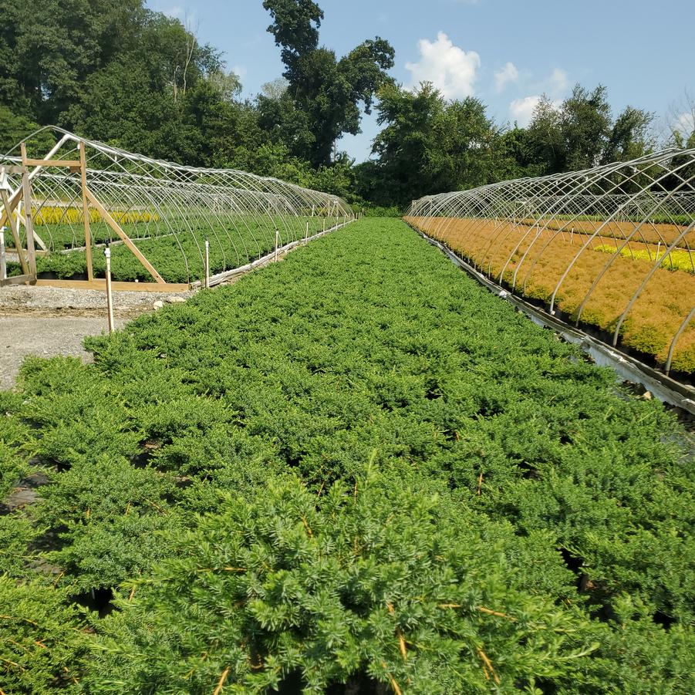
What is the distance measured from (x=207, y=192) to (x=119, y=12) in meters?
62.1

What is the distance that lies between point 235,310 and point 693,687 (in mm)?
7764

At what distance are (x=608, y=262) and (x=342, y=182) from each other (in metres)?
52.8

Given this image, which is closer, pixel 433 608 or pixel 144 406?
pixel 433 608

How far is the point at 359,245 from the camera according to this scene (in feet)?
64.6

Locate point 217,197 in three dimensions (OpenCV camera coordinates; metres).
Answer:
(-5.39, -6.26, 20.66)

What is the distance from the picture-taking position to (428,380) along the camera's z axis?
613cm

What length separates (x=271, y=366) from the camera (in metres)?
6.20

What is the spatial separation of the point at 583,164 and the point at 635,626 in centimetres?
5646

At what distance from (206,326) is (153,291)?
6.06m

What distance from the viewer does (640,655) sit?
7.34ft

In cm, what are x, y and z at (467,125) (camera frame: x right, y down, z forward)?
(1277, -2372, 5300)

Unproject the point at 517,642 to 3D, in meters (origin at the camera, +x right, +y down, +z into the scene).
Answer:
(0.75, 1.29, 2.18)

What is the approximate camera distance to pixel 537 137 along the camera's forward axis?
52.6m

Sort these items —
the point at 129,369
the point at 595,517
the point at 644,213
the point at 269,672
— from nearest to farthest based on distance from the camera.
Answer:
the point at 269,672, the point at 595,517, the point at 129,369, the point at 644,213

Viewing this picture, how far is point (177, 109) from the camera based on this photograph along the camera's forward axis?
5950 cm

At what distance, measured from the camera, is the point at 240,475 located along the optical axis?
3.70 m

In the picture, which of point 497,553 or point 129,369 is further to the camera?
point 129,369

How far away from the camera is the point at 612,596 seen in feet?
9.50

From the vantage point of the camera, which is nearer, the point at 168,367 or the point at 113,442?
the point at 113,442

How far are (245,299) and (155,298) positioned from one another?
13.7 feet

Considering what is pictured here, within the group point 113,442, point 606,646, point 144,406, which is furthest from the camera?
point 144,406

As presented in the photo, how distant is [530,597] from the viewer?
2160mm
